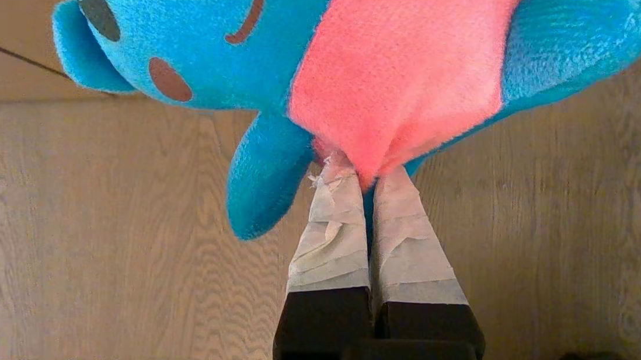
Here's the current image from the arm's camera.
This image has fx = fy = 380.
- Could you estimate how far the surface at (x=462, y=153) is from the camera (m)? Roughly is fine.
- Maybe 0.57 metres.
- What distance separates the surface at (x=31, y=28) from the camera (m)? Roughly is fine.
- 0.33 metres.
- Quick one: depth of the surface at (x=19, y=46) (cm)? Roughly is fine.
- 37 centimetres, roughly.
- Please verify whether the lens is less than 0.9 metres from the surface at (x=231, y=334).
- yep
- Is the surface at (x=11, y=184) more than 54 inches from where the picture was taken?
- nope
